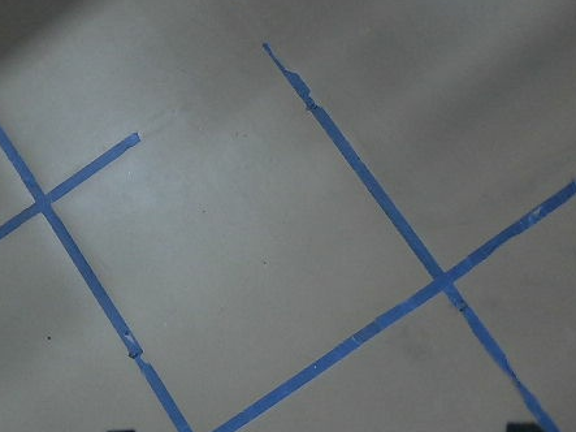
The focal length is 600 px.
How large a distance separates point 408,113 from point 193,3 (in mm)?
211

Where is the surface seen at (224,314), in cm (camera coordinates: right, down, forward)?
(-5.2, 8.1, 49.4)

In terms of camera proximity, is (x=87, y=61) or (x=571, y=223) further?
(x=87, y=61)

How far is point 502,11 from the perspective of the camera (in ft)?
1.668

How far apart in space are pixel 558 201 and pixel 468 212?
70mm

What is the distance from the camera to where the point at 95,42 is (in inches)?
21.02

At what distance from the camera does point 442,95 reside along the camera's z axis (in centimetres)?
50.3

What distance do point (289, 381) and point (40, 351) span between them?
0.691 ft

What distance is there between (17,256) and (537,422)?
44.4cm

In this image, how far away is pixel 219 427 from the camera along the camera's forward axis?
1.585ft

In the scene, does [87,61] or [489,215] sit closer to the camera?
[489,215]

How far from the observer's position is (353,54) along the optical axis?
0.514 m

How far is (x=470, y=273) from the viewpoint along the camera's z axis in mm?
483

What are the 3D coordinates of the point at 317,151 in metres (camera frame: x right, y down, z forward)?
(0.025, -0.054, 0.506)

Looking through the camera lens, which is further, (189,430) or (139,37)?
(139,37)

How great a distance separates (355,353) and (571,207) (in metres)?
0.206

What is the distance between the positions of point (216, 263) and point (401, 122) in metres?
0.192

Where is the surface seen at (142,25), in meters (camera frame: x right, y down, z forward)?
(-0.128, -0.168, 0.532)

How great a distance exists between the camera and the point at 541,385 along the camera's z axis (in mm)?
468

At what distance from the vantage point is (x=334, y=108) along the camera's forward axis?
50.9 cm

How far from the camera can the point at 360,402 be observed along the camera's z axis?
0.477 m
